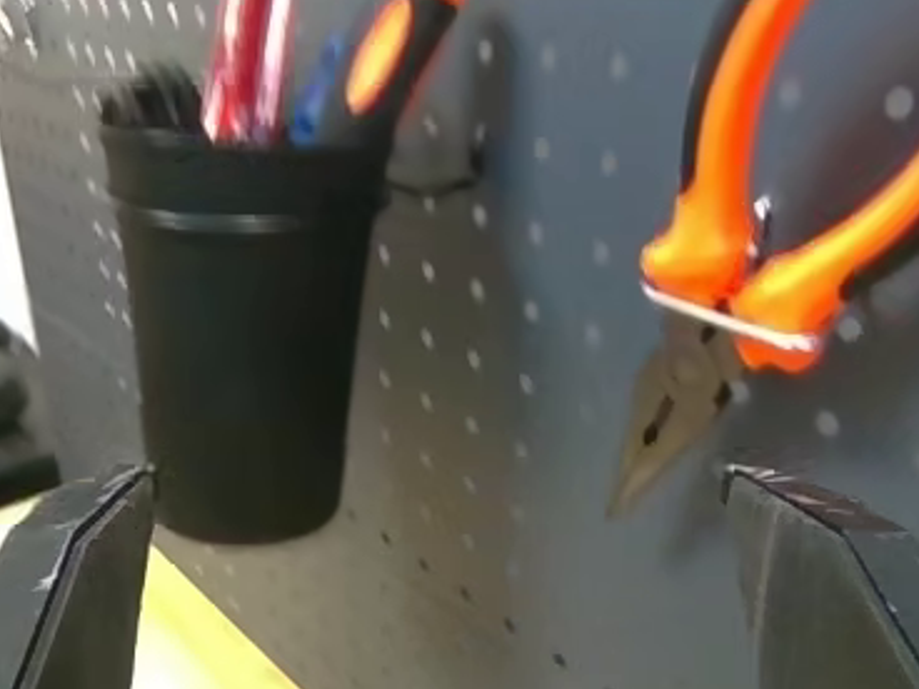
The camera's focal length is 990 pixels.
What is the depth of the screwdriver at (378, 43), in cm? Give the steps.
Actual span ≈ 2.4 cm
Opposite edges: (351, 30), (425, 67)
Span in pixels = √((425 − 351)² + (67 − 30)²) = 83 px
Depth = focal length × actual span ÷ span in pixels = 990 × 2.4 ÷ 83 = 28.6 cm
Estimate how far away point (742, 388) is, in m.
0.255
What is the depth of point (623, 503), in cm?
26.9
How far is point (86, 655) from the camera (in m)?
0.098
